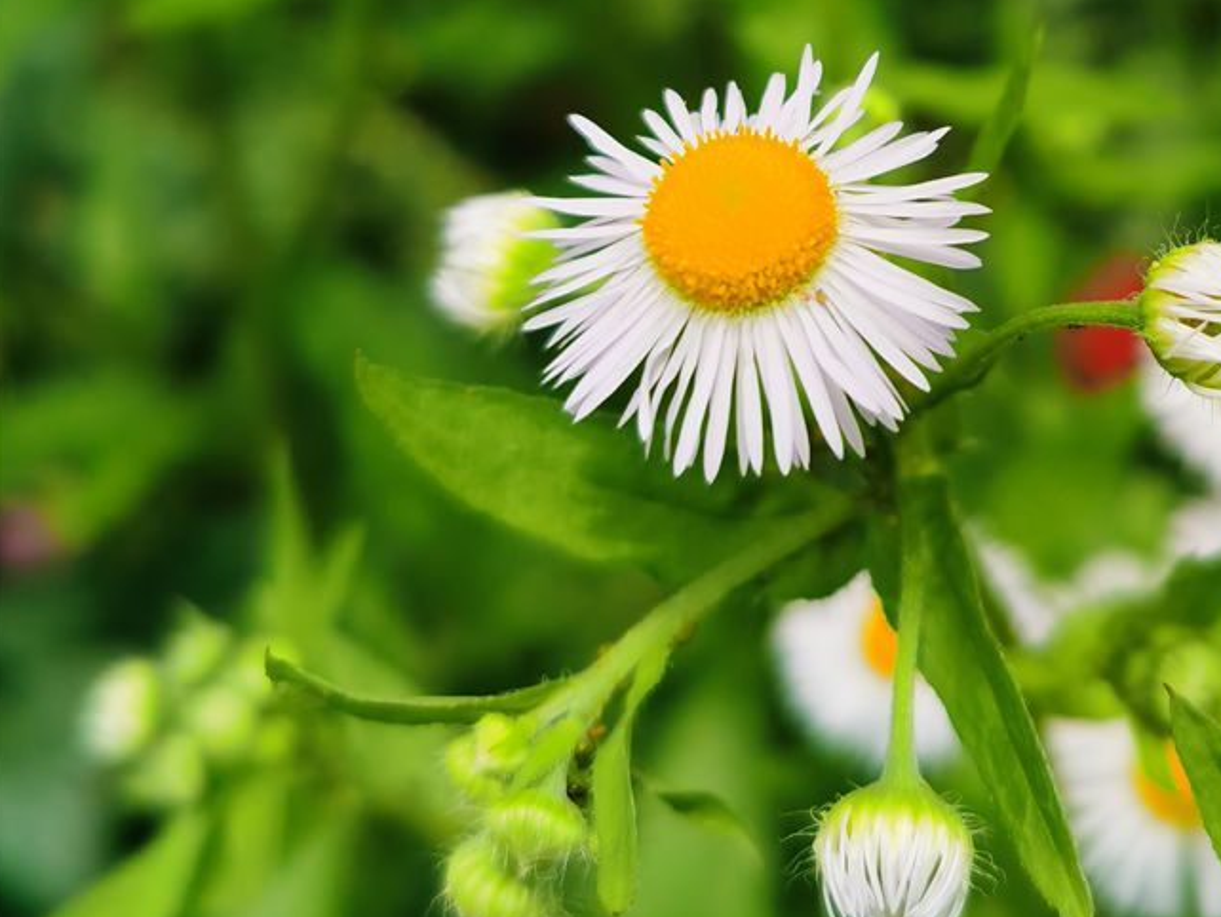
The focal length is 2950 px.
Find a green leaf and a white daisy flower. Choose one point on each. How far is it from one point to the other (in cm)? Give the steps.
Green leaf: at (989, 706), depth: about 12.1 cm
White daisy flower: at (757, 274), depth: about 12.5 cm
Gap across the image: about 2.0 cm
Depth gap = 12.5 - 12.1 = 0.4 cm
Straight-line distance = sqrt(gap across the image^2 + depth gap^2) = sqrt(2.0^2 + 0.4^2) = 2.0 cm
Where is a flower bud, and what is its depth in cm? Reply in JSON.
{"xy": [894, 860], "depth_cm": 12.1}
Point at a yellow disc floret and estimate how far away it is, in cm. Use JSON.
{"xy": [740, 221], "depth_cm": 12.5}
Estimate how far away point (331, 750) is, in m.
0.16
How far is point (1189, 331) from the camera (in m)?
0.12
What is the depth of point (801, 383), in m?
0.13
